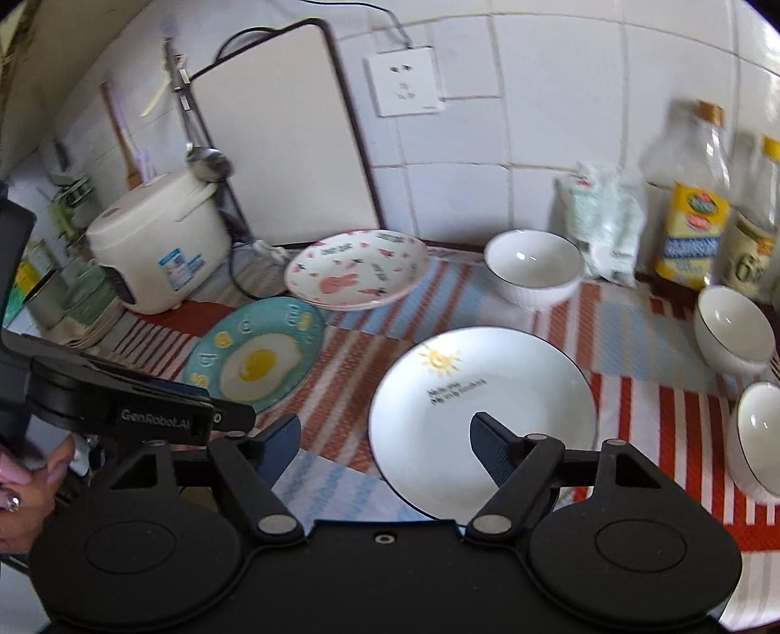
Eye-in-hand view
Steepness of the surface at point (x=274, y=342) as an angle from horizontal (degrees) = 1
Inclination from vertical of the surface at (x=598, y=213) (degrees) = 35
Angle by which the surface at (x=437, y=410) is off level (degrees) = 8
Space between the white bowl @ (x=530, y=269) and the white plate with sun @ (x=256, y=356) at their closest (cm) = 20.0
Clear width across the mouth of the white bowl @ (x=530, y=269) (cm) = 10.9
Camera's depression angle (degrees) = 42
